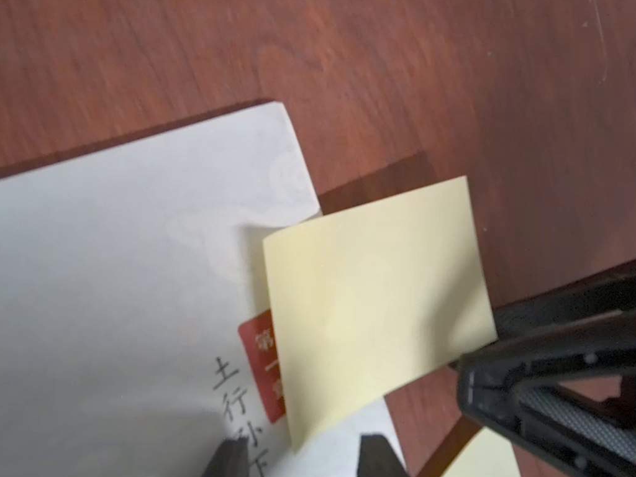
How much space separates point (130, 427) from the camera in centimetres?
9.0

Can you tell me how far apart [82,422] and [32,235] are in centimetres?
3.6

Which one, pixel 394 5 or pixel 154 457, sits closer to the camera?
pixel 154 457

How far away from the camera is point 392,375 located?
0.128m

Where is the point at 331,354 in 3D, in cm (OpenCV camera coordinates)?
(0.4, 2.9, 11.6)

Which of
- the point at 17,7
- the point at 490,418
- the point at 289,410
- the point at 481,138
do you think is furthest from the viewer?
the point at 481,138

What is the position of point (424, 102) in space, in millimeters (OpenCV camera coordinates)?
(37, -45, 143)

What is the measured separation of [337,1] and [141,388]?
0.112m

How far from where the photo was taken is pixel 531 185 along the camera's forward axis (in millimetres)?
180

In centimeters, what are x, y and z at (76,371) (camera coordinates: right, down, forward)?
(-4.8, 2.5, 8.4)

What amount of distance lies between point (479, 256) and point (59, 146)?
129 mm

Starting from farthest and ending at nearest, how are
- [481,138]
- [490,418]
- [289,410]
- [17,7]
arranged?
[481,138] > [490,418] > [289,410] > [17,7]

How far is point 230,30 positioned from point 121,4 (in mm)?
26

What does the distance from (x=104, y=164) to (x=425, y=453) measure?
0.409 ft

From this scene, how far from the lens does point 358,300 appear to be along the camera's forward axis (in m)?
0.121

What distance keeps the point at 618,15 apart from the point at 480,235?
17.9 centimetres

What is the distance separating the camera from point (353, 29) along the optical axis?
4.97 inches

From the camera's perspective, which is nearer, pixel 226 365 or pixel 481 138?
pixel 226 365

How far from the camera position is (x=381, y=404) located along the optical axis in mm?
129

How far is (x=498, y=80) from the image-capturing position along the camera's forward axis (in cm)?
16.8

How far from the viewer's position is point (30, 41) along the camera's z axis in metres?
0.081

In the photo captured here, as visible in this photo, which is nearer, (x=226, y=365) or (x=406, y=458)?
(x=226, y=365)

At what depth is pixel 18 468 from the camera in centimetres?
7.9
